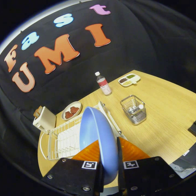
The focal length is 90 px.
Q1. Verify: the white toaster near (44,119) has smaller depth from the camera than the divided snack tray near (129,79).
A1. Yes.

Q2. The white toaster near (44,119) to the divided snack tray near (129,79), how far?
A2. 71.0 cm

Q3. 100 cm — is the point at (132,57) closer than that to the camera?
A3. Yes.

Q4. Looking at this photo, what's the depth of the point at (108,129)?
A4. 11.1 cm or so.

